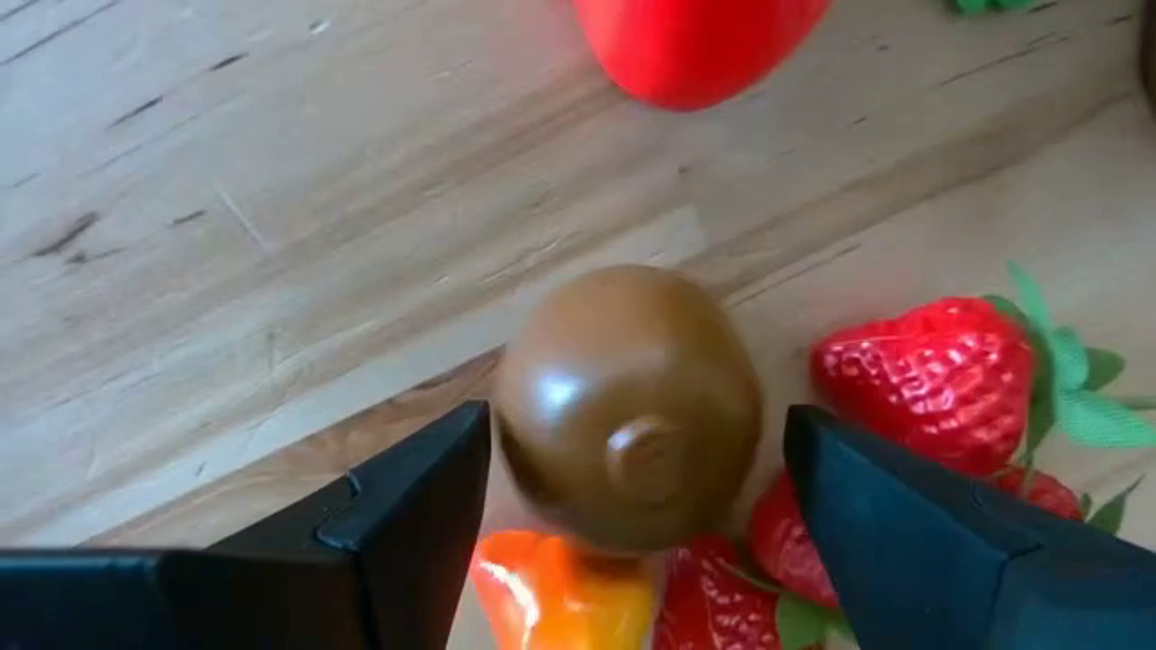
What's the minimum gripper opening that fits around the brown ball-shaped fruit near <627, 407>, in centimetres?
About 4.3 cm.
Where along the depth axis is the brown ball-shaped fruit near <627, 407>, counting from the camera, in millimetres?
About 87 mm.
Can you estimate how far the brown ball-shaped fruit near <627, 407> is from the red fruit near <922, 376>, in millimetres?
About 51 mm.
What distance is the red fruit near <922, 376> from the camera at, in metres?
About 0.097 m.
